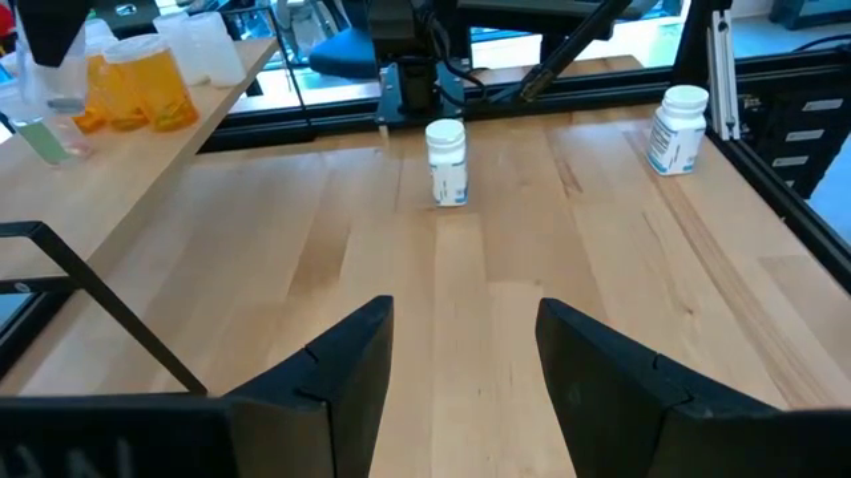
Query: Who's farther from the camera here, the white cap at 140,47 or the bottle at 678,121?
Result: The bottle
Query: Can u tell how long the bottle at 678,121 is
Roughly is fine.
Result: About 0.09 m
